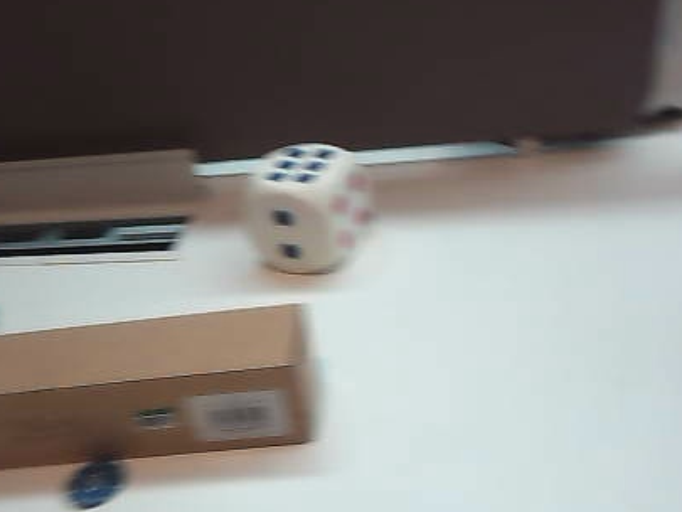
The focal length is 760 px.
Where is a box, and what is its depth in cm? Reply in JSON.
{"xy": [197, 383], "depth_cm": 46.7}
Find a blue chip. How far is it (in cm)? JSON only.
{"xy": [96, 480], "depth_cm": 49.9}
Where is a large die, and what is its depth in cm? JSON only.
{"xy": [310, 191], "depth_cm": 59.4}
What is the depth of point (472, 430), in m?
0.480
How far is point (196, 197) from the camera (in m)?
0.775
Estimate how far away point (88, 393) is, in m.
0.477
